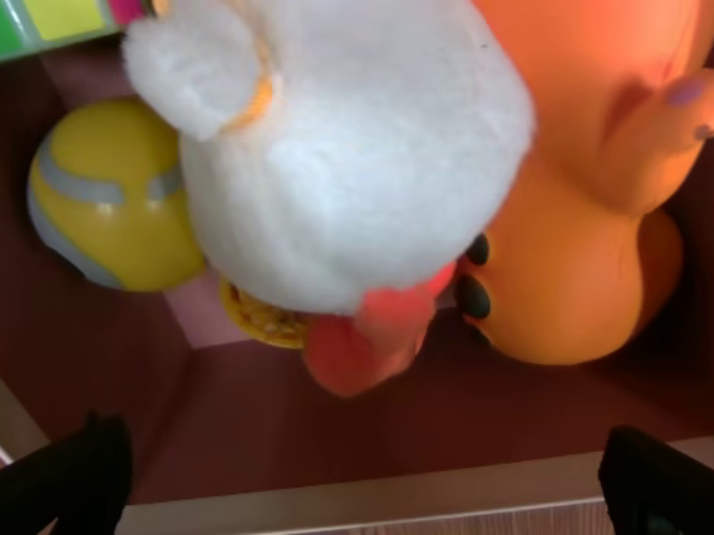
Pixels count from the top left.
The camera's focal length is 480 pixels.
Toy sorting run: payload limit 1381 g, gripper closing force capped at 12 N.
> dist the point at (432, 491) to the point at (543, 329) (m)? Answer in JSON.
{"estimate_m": 0.055}
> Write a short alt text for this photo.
Several toys lie in an open box, seen from above between two dark gripper fingers.
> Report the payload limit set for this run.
The payload limit for this run is 1381 g.
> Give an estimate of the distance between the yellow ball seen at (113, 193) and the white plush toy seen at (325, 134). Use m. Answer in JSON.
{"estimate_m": 0.068}
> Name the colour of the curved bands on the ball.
Grey
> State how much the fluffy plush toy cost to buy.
The photo doesn't show what the plush toy cost, so I can't tell.
